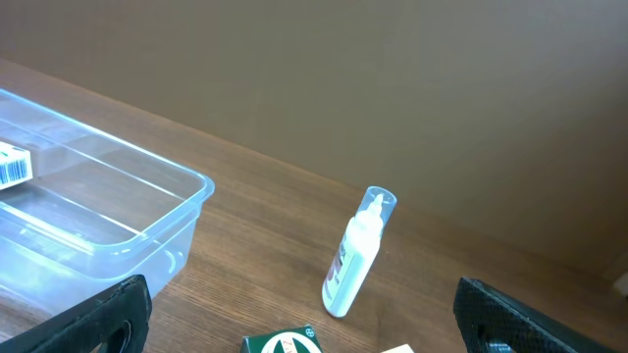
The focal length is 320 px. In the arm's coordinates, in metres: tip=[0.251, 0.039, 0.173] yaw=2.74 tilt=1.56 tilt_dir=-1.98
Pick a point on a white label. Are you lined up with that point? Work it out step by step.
White label: pixel (340, 264)
Spot straight below the gripper: below the image
Offset right in the image ≈ 0.071 m
Offset up in the image ≈ 0.178 m
Image right, in the arm's axes = (cos(yaw), sin(yaw)) = (cos(2.74), sin(2.74)) = (-0.920, 0.391)
Image up, in the arm's axes = (-sin(yaw), cos(yaw)) = (-0.391, -0.920)
Move = offset right * image right + offset up * image up = 0.071 * (-0.920, 0.391) + 0.178 * (-0.391, -0.920) = (-0.135, -0.136) m
New position = tip + move = (0.251, 0.039) + (-0.135, -0.136) = (0.116, -0.097) m
Distance to move = sqrt((-0.135)^2 + (-0.136)^2) = 0.192 m
Lined up (within 0.02 m)? 0.192 >= 0.02, so no
